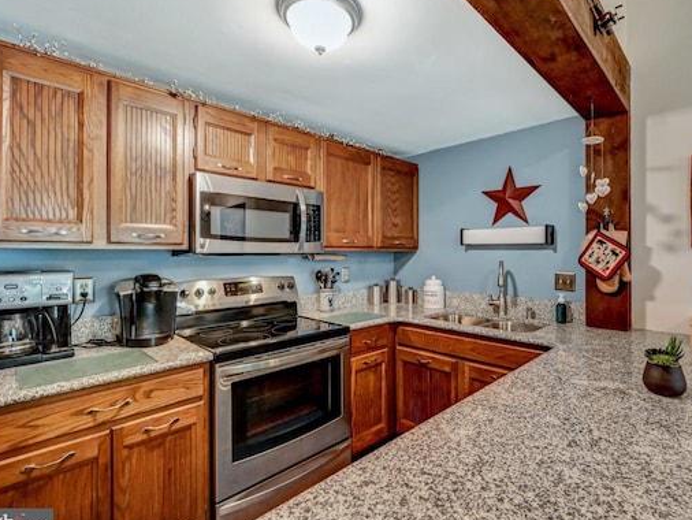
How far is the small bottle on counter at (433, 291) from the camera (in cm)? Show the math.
Edges: (433, 275), (434, 310)
Physical size ≈ 29.1 cm
Size in pixels = sqrt((434 - 433)^2 + (310 - 275)^2) = 35 px
Focal length ≈ 370 px
Distance = focal length * physical size / size in pixels = 370 * 29.1 / 35 = 307.6 cm
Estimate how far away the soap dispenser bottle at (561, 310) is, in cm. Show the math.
Edges: (561, 293), (561, 324)
Physical size ≈ 20.3 cm
Size in pixels = 324 - 293 = 31 px
Distance = focal length * physical size / size in pixels = 370 * 20.3 / 31 = 242.3 cm
